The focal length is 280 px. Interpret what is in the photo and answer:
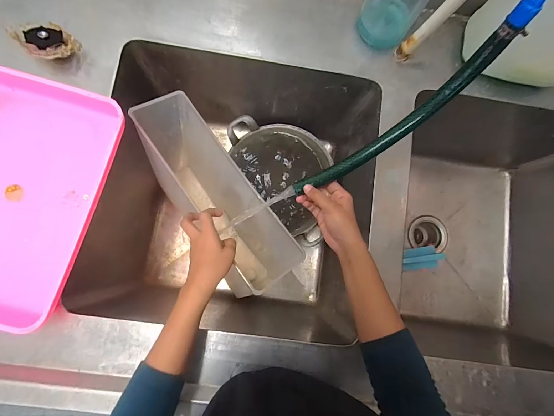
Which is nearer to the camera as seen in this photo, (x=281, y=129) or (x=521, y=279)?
(x=281, y=129)

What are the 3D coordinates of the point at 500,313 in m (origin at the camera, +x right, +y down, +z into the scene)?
(0.597, 0.282, 0.739)

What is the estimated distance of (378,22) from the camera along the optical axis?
478 mm

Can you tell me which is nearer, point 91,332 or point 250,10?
point 91,332

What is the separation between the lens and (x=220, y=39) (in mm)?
483

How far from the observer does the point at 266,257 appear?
660mm

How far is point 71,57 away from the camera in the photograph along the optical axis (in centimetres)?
44.5

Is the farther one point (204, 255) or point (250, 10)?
point (250, 10)

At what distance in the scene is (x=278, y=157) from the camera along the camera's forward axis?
69.7 cm

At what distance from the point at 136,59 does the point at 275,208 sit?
0.412 m

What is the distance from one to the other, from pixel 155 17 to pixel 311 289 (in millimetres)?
663

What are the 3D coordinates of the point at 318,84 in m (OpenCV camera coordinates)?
(0.093, -0.274, 0.613)

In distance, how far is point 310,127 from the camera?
2.224 feet

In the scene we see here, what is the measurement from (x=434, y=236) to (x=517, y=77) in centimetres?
46.6

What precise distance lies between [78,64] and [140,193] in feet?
0.891

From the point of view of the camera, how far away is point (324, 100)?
630mm

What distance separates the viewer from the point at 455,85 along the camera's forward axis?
1.147ft

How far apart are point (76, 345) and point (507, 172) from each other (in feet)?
3.503

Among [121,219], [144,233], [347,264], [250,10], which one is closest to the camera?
[347,264]

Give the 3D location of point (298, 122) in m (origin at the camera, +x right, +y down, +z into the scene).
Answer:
(0.053, -0.211, 0.682)

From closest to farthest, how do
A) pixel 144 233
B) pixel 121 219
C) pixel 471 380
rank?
pixel 471 380
pixel 121 219
pixel 144 233

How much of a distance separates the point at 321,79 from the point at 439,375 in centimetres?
59.3

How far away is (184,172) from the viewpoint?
0.722 metres
